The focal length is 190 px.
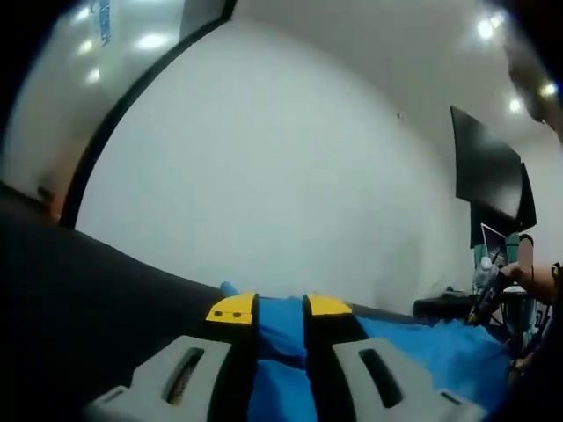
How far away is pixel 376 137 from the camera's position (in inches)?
41.73

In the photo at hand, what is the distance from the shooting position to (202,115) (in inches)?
24.24

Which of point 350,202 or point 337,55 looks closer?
point 350,202

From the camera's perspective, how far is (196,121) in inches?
23.70

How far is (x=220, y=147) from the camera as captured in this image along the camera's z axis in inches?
24.79

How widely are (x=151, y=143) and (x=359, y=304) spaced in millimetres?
1138

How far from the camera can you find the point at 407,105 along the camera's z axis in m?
1.325

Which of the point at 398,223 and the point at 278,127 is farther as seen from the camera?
the point at 398,223

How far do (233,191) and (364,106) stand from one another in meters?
1.112

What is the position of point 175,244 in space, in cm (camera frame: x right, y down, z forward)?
(-35.0, 10.8, 51.5)

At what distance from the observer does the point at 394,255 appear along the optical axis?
0.943 m

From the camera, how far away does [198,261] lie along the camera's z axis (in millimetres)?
538

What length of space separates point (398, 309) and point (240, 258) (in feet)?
3.498

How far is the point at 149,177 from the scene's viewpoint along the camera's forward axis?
50.5 cm

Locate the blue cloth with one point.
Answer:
(422,347)

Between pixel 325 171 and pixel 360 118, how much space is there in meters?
0.570

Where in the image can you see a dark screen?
(484,177)

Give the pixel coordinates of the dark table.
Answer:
[97, 299]

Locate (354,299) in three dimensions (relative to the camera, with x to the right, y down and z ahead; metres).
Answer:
(0.329, 0.421, 0.771)

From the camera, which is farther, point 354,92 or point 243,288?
point 354,92
